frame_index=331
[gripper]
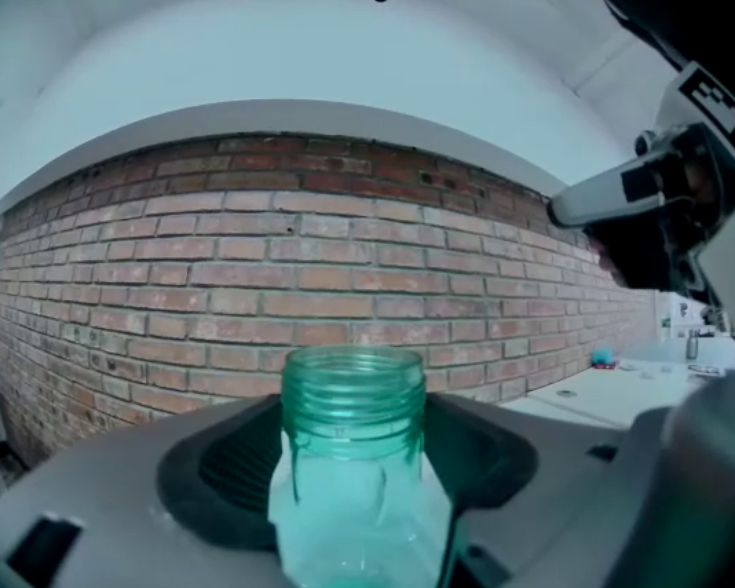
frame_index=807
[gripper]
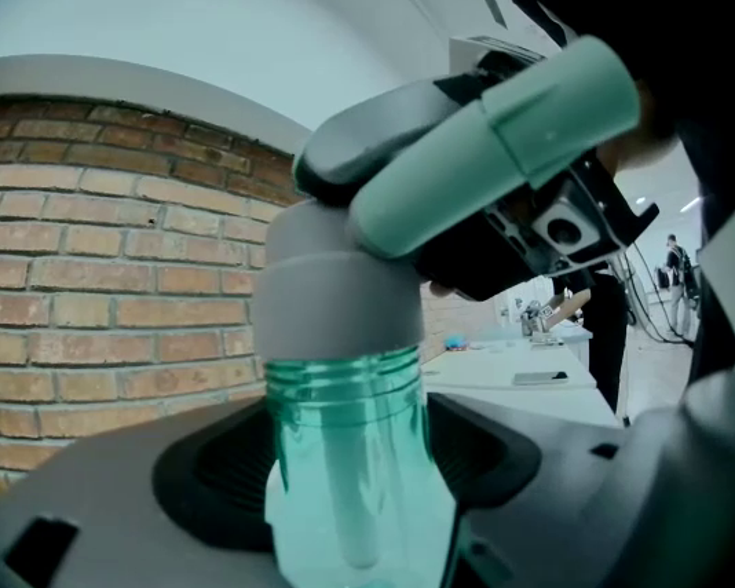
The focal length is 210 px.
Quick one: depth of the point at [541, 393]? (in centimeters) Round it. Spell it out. forty-one centimetres
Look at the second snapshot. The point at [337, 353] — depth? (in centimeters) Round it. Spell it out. six centimetres
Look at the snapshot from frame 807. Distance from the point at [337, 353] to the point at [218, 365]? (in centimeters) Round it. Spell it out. thirty-eight centimetres
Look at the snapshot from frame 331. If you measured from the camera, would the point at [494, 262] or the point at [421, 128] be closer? the point at [421, 128]
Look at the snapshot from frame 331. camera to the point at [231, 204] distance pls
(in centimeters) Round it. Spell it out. forty centimetres
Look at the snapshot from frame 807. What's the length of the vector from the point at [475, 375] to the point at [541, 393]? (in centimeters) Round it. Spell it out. twenty-five centimetres
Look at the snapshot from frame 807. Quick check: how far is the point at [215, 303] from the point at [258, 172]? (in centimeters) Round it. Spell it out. thirty-four centimetres
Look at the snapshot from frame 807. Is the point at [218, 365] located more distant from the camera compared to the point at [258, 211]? nope
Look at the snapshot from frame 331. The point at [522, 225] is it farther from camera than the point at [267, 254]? yep
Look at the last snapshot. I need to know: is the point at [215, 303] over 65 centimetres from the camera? nope
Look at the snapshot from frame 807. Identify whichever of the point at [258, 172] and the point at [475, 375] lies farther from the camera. the point at [475, 375]
